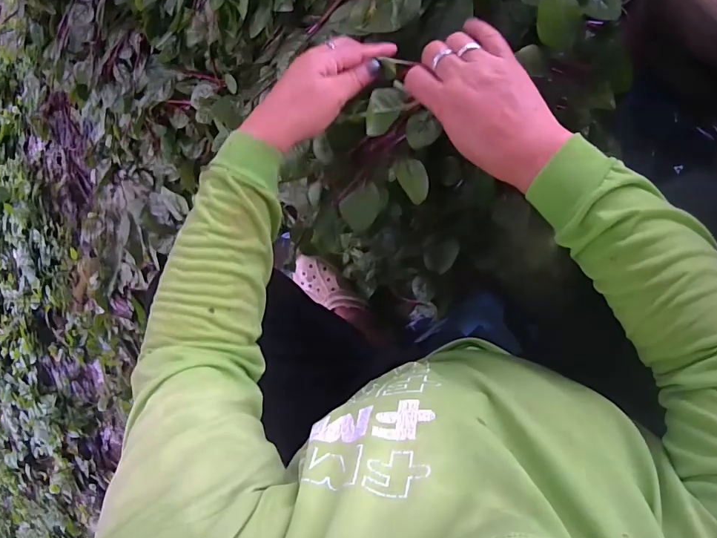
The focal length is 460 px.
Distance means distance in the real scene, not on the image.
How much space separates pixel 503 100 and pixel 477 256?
360 millimetres

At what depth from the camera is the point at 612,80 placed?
46.1 centimetres

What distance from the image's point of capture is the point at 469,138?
334mm

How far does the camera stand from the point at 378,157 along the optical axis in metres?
0.449

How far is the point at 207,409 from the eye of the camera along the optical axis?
0.947ft

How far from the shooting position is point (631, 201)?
278mm

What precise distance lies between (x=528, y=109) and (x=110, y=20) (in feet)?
2.401

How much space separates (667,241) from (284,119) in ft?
1.005

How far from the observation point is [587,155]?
288 mm

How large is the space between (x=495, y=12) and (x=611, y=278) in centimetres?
31.6

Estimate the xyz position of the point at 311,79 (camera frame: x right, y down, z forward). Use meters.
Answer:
(-0.039, -0.156, 0.351)

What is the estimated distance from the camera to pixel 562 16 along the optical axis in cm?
37.5

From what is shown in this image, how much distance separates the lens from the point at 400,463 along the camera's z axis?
25.9 cm

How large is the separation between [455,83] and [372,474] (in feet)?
0.924

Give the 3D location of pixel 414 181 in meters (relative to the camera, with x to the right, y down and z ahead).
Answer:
(0.059, -0.092, 0.470)

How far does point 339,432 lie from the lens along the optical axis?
298 mm

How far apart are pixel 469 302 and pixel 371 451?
0.437 meters

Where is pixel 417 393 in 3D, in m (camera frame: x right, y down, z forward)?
(0.041, 0.088, 0.313)
